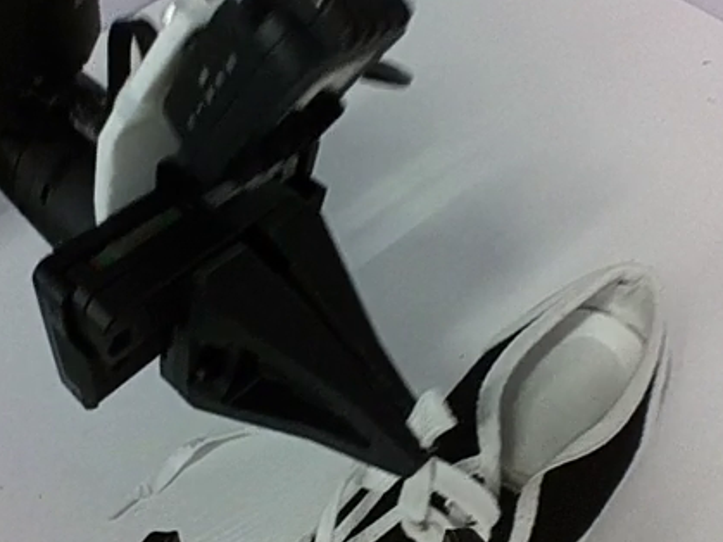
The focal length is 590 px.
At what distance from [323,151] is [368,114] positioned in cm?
4.0

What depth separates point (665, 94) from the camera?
340 millimetres

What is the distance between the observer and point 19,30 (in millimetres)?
146

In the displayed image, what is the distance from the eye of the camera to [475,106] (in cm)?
36.0

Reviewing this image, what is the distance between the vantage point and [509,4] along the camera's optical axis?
417mm

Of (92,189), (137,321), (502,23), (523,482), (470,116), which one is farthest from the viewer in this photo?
(502,23)

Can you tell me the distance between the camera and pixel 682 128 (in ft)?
1.060

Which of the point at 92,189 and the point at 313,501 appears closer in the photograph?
the point at 92,189

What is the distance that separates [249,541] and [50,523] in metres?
0.108

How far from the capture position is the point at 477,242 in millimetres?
303

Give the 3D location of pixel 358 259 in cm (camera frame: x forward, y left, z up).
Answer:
(31.0, 0.2, 0.6)

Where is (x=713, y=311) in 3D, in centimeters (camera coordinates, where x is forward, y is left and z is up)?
(25.8, -17.4, -2.0)

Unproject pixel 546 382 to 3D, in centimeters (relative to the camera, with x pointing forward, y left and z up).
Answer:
(22.5, -7.3, -4.4)

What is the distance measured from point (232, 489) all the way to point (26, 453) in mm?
124

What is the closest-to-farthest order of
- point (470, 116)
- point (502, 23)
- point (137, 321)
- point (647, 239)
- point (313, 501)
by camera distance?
1. point (137, 321)
2. point (313, 501)
3. point (647, 239)
4. point (470, 116)
5. point (502, 23)

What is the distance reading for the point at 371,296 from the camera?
297 millimetres

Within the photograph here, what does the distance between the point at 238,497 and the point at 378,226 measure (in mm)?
157

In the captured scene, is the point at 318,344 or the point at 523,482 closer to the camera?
the point at 318,344

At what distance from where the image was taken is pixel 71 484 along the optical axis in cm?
26.2

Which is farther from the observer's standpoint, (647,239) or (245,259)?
(647,239)

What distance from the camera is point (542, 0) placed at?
1.357ft

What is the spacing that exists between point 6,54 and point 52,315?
3.45 inches

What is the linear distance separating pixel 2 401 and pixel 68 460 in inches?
2.62
